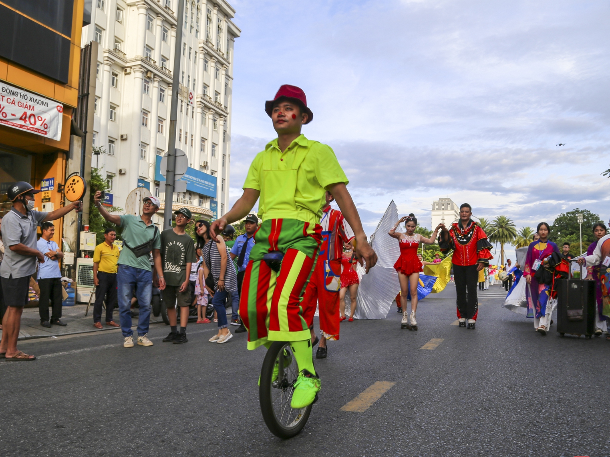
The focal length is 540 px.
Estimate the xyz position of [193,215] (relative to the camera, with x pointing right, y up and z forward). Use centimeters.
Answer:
(-937, 105, 4470)

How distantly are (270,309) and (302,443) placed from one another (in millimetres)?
777

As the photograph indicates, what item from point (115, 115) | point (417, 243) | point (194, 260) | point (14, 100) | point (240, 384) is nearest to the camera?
point (240, 384)

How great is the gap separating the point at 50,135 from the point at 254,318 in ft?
40.1

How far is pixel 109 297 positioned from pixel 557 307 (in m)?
7.73

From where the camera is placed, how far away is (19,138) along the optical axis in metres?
13.0

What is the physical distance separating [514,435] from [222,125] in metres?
53.2

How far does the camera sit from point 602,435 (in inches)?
126

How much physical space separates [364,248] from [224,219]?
0.97m

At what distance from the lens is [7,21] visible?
12.5 m

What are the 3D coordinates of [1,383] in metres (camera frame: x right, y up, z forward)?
(-2.58, -1.32, 4.46)

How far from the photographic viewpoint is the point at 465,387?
440cm

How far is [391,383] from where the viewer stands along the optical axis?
14.9ft

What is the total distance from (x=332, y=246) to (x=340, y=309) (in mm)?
4639

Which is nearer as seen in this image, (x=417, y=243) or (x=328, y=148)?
(x=328, y=148)

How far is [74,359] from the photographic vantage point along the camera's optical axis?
18.9 ft

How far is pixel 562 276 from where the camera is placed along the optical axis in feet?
29.3

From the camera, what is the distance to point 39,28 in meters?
13.3

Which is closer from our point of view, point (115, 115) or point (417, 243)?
point (417, 243)

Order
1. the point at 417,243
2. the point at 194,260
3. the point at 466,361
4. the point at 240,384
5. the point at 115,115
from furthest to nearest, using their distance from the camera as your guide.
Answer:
the point at 115,115
the point at 417,243
the point at 194,260
the point at 466,361
the point at 240,384

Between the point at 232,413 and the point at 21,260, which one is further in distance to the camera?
the point at 21,260

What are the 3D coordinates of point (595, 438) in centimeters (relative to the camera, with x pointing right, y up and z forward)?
(168, -122, 314)

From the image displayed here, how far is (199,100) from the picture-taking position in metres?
50.2
